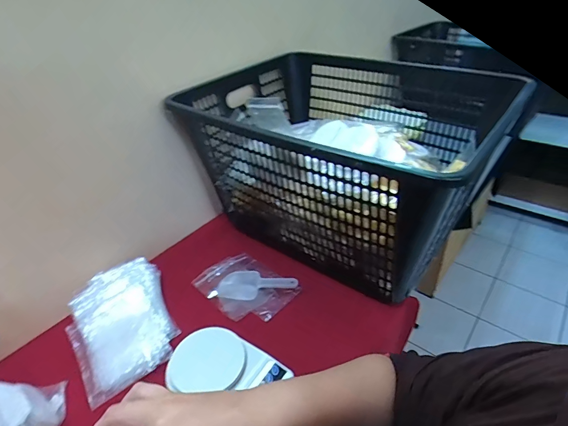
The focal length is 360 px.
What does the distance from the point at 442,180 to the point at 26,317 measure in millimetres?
764

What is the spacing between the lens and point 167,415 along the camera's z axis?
25.7 cm

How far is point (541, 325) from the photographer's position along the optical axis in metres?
1.715

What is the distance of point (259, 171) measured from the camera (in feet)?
2.006

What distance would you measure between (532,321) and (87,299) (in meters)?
1.897

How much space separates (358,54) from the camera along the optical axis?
34.78 inches

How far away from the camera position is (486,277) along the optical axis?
6.137 feet

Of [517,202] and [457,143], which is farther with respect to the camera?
[517,202]

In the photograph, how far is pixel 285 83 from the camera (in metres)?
0.944

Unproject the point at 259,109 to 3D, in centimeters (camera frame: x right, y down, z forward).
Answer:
(-3.8, -15.8, 54.2)

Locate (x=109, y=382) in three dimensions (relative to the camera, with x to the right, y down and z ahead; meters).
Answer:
(-0.268, 0.259, 0.546)

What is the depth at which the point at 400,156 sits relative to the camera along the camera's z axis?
57.1cm

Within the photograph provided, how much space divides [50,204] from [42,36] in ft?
1.048

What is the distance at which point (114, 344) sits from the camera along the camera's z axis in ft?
1.907

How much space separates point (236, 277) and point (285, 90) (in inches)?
20.67

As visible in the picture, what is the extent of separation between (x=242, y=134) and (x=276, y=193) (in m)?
0.116

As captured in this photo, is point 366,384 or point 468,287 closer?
point 366,384

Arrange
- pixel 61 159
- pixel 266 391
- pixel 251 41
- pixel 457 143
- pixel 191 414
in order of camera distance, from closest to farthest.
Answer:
pixel 191 414
pixel 266 391
pixel 61 159
pixel 457 143
pixel 251 41

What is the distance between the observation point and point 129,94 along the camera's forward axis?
30.38 inches

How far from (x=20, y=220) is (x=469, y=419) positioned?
0.808 m

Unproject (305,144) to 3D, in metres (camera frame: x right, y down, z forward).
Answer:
(0.030, -0.095, 0.493)

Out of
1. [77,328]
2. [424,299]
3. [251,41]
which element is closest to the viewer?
[77,328]
